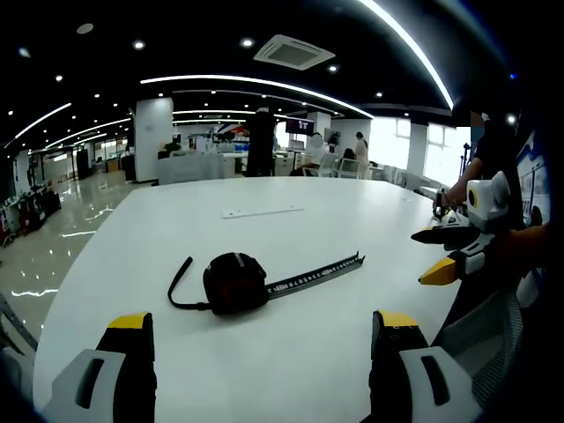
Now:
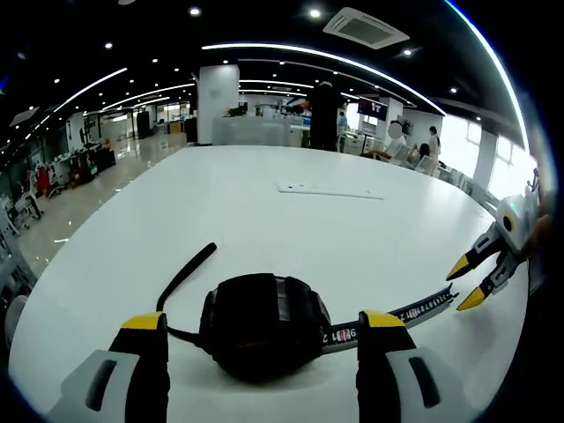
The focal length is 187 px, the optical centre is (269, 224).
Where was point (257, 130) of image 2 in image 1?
[193, 164]
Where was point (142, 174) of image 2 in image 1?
[109, 217]
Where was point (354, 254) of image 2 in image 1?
[281, 248]
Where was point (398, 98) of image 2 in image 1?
[326, 111]
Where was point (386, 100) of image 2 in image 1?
[314, 114]
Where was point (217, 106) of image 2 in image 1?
[152, 141]
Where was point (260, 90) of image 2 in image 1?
[192, 120]
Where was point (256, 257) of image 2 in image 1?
hidden
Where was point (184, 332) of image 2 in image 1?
[190, 304]
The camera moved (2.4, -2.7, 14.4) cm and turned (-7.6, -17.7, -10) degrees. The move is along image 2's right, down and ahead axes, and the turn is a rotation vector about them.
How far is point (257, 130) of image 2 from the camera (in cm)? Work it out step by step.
Match in image 1: (193, 164)
Lens distortion: too large to triangulate
Estimated depth ~ 92.5 cm
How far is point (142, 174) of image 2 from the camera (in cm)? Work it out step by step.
Match in image 1: (109, 217)
Lens distortion: too large to triangulate
Estimated depth ~ 49.4 cm
